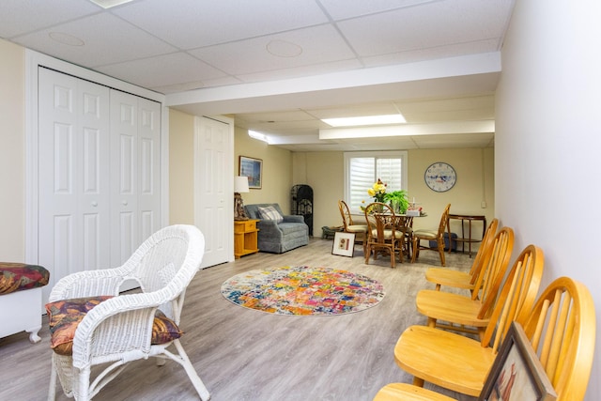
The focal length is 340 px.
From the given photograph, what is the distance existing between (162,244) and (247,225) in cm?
364

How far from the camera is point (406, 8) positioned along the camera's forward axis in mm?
2143

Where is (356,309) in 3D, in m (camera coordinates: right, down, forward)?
(0.52, 1.02, 3.22)

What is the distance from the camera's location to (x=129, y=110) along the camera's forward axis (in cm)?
372

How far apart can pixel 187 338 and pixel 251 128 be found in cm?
447

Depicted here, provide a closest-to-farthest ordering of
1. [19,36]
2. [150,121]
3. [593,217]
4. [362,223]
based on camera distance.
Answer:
[593,217], [19,36], [150,121], [362,223]

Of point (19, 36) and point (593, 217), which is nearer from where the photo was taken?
point (593, 217)

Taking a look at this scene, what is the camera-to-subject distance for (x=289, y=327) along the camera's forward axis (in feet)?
9.19

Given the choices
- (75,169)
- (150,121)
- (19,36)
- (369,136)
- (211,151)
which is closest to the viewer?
(19,36)

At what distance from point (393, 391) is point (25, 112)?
3.36 meters

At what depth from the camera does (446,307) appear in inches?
74.7

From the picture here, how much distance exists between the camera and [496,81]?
116 inches

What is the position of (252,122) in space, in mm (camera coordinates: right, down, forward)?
(-812, -1308, 5777)

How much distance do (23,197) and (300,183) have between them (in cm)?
620

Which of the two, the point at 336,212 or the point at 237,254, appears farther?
the point at 336,212

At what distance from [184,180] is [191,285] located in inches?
53.6

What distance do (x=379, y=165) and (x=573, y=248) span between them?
6995 mm

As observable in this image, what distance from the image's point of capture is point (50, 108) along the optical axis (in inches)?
118

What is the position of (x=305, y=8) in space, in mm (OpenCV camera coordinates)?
(32, -1205, 2166)

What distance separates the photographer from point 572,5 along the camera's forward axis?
39.9 inches

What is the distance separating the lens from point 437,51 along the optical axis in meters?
2.78

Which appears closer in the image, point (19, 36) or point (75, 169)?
point (19, 36)

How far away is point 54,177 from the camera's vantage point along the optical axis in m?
3.04
